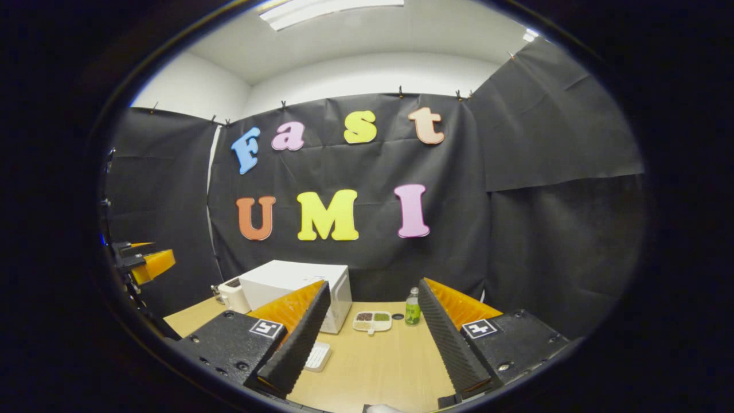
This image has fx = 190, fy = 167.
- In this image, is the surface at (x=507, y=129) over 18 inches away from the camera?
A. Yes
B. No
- A
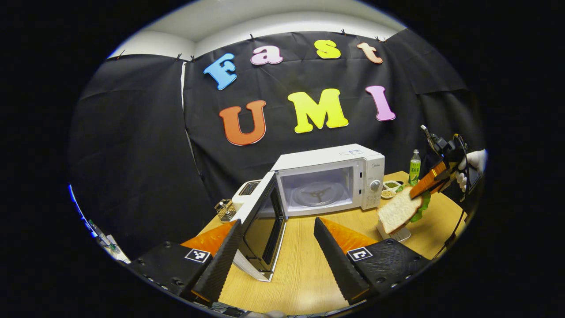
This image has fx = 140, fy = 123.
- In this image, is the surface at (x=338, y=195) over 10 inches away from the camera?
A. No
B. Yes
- B
